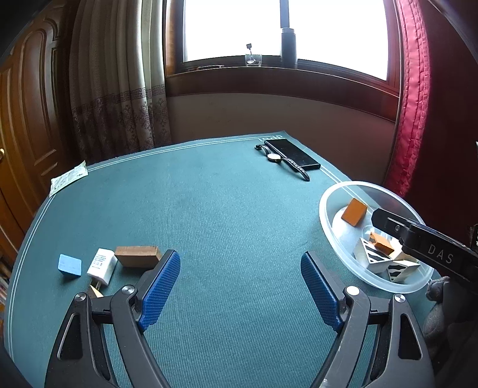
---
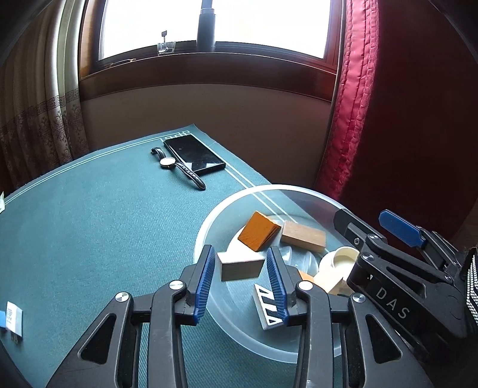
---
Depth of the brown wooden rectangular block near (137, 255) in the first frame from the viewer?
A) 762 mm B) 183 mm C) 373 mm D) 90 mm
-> B)
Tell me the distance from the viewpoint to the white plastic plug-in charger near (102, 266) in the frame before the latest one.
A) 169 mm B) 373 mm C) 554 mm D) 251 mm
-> A)
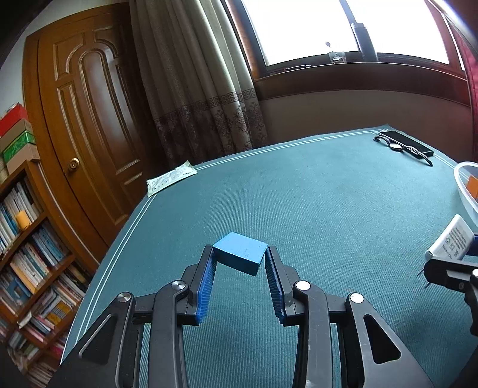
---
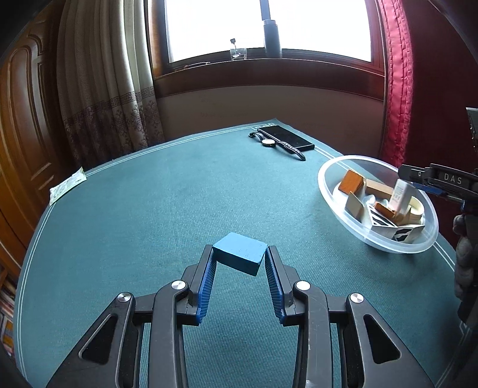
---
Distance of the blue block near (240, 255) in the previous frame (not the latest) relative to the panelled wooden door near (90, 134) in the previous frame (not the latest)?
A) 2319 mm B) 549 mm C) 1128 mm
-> C)
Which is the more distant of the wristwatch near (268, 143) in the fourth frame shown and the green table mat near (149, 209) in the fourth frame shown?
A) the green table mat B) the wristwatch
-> B)
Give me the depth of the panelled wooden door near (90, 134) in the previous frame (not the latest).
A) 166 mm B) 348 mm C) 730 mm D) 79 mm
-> C)
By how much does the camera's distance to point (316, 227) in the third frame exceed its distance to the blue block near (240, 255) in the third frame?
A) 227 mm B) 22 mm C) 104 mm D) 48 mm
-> C)
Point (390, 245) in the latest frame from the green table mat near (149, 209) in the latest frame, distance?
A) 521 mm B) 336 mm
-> B)
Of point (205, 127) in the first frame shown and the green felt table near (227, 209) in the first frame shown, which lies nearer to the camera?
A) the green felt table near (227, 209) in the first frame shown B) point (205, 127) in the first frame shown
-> A)
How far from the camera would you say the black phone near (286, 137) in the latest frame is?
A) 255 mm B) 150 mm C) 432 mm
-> C)
